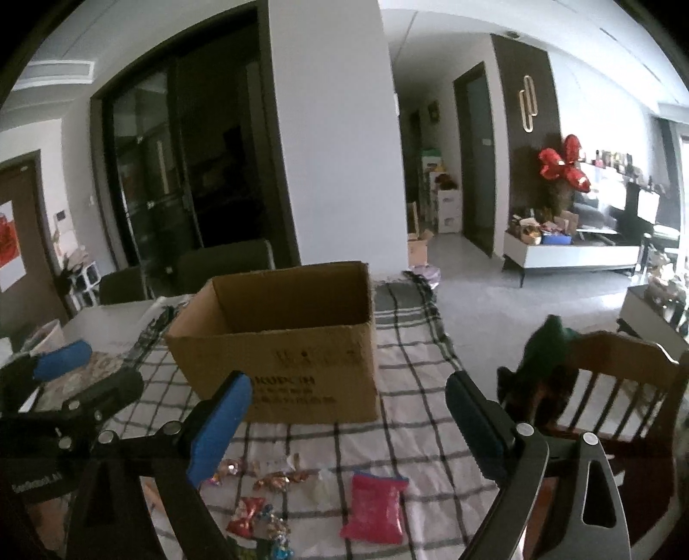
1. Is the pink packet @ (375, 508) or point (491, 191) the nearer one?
pink packet @ (375, 508)
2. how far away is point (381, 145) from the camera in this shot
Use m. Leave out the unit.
1.181
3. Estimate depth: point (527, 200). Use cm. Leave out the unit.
192.3
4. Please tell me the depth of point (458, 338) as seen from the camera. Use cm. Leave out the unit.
151.7
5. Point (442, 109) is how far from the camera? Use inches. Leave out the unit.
115.5
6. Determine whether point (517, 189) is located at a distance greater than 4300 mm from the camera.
No
